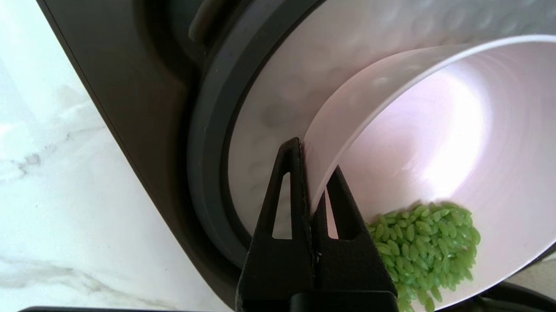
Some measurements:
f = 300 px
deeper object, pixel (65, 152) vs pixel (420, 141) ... pixel (65, 152)
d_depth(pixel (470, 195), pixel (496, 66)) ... 0.039 m
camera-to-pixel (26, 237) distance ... 0.311 m
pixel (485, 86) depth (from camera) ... 0.145 m
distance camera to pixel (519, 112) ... 0.144 m
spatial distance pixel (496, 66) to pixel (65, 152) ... 0.344 m
